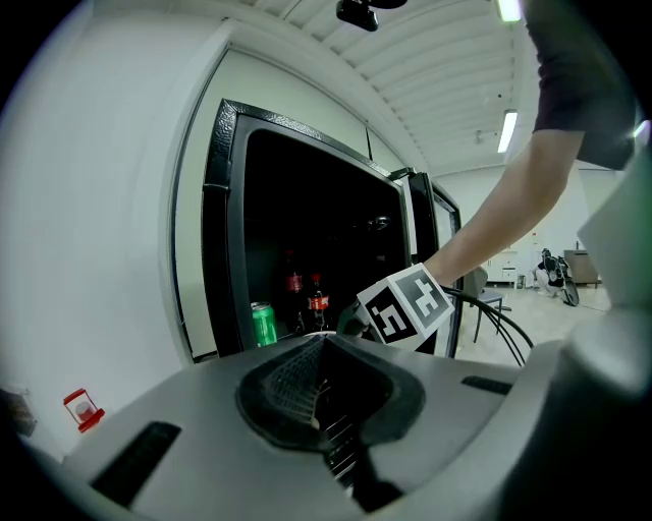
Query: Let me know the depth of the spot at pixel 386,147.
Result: Around 6.9 ft.
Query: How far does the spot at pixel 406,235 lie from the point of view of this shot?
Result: Around 1.1 ft.
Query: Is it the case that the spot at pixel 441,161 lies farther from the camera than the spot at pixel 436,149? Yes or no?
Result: Yes.
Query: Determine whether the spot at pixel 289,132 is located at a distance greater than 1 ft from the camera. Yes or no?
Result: No.
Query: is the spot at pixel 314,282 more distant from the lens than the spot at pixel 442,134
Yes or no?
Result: No.
